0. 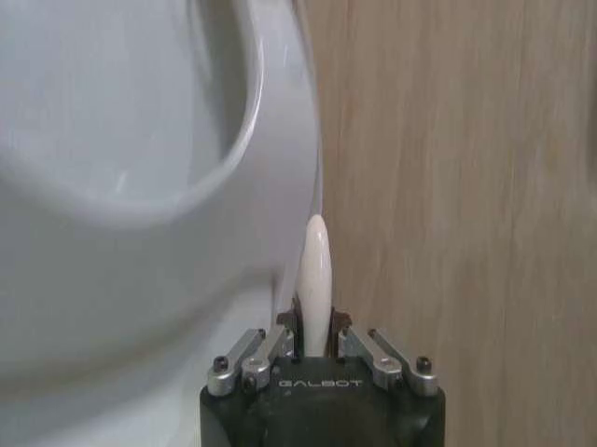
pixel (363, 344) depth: 5.5 inches
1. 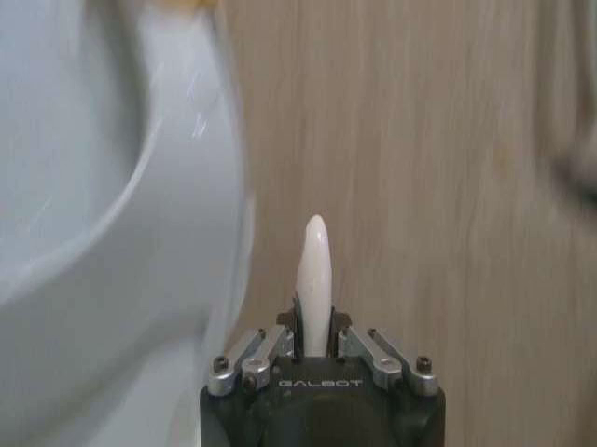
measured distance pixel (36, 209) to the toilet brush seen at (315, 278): 7.7 inches
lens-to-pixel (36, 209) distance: 8.2 inches
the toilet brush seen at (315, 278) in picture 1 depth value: 6.9 inches
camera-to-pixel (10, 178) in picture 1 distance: 7.9 inches
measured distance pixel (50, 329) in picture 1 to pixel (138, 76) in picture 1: 5.6 inches
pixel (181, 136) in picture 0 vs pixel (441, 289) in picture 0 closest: pixel (181, 136) in picture 0
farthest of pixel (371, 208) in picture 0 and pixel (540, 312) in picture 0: pixel (371, 208) in picture 0
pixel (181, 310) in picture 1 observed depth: 9.9 inches
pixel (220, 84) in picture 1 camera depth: 10.9 inches
